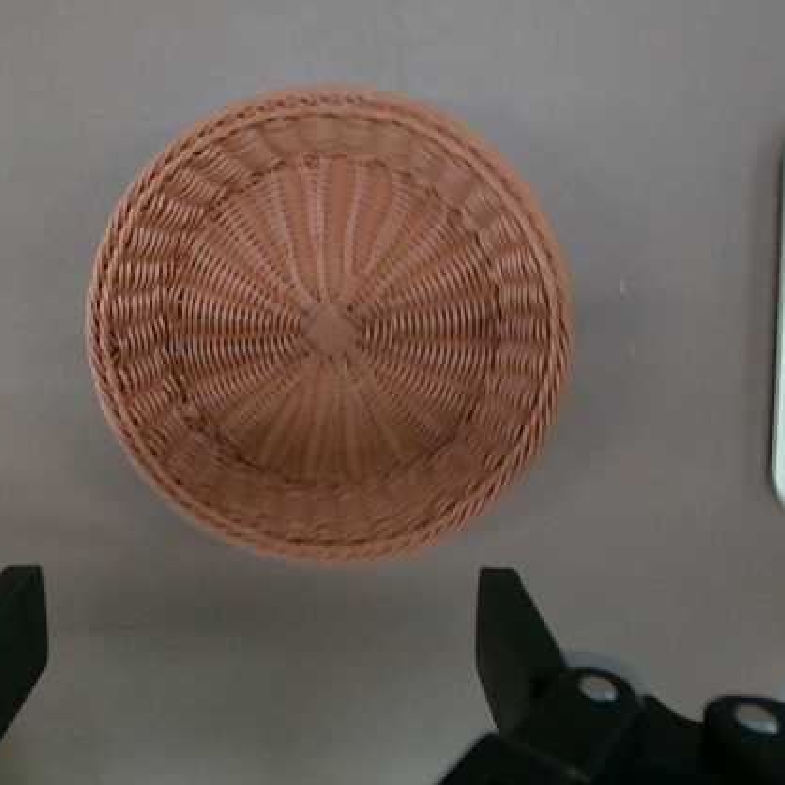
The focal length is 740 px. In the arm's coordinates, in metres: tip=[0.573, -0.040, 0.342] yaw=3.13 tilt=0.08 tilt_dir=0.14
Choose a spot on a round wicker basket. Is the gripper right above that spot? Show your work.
Round wicker basket: at (330, 319)
Going straight down, the gripper lands at: (337, 334)
Error right in the image ≈ -0.004 m
Error up in the image ≈ 0.011 m
Image right, in the arm's axes = (cos(yaw), sin(yaw)) = (cos(3.13), sin(3.13)) = (-1.000, 0.012)
Image up, in the arm's axes = (-sin(yaw), cos(yaw)) = (-0.012, -1.000)
Move = error right × image right + error up × image up = -0.004 × (-1.000, 0.012) + 0.011 × (-0.012, -1.000) = (0.004, -0.011) m
Target = tip + move = (0.573, -0.040) + (0.004, -0.011) = (0.577, -0.051) m
Distance to move = √(0.004² + (-0.011)²) = 0.012 m
Lined up (within 0.02 m)? 0.012 < 0.02, so yes
